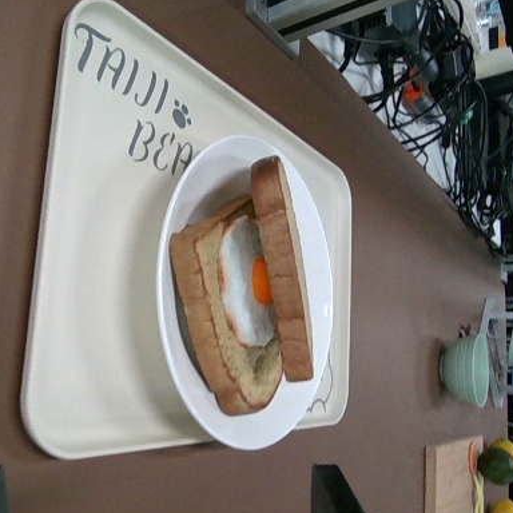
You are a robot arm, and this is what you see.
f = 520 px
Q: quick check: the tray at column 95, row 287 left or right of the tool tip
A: left
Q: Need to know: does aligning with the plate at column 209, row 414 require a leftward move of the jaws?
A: no
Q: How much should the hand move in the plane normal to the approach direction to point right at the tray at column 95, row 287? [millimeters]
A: 46 to the left, 46 up
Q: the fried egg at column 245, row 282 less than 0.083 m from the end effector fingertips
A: no
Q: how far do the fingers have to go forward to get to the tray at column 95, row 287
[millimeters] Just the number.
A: 139
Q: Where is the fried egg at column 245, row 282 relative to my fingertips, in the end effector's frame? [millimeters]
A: 45 to the right, 44 up, 188 forward
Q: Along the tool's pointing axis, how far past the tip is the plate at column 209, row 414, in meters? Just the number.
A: 0.164
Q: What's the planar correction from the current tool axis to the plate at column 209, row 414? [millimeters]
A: 20 to the right, 39 down
